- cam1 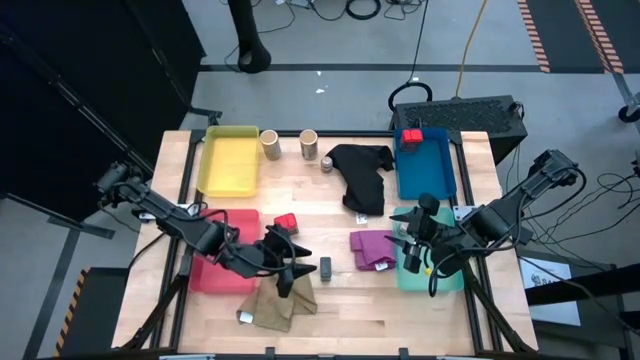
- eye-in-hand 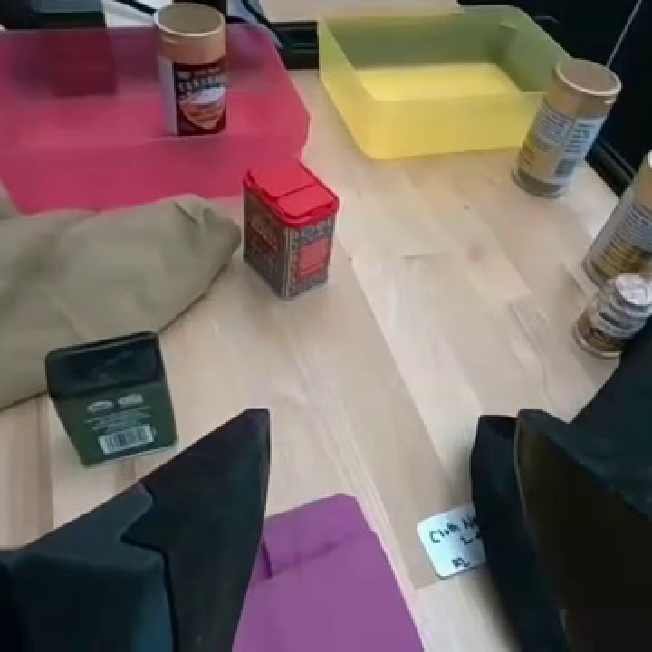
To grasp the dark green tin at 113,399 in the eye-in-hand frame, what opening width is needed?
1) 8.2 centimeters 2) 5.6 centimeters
2
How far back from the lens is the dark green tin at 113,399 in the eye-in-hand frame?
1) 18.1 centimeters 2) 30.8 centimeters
2
